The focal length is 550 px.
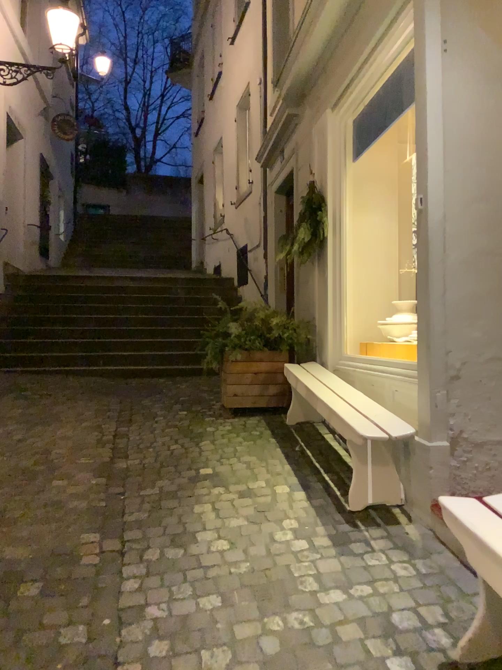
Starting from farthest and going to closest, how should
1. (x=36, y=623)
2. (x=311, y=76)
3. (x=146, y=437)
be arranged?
1. (x=311, y=76)
2. (x=146, y=437)
3. (x=36, y=623)

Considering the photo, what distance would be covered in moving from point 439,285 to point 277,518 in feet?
4.50

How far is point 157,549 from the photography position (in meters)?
2.43

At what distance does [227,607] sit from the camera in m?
1.99

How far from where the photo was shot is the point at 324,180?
4.33 metres

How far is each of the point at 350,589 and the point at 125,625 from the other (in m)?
0.82

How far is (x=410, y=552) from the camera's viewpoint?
2.29m

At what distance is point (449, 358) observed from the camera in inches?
103

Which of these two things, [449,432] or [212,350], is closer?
[449,432]

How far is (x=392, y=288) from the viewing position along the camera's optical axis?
434cm

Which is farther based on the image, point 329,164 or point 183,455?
point 329,164

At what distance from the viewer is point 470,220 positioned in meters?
2.62

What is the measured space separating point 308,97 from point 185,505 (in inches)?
133

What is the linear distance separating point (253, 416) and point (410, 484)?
197 centimetres

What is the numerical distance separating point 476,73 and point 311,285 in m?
2.21

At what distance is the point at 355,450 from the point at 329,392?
2.37ft

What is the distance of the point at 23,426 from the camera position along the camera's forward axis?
428 cm

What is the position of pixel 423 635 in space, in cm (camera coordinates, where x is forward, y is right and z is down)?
(177, 56, 99)

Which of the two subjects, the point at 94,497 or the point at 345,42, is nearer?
the point at 94,497

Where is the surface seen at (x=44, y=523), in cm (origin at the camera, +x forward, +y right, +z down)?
(267, -100, 95)

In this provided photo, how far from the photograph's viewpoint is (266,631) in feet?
6.05

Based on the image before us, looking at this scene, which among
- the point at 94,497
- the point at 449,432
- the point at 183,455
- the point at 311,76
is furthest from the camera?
the point at 311,76

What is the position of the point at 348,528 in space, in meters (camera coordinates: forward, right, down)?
(2.54, 0.45, 0.93)
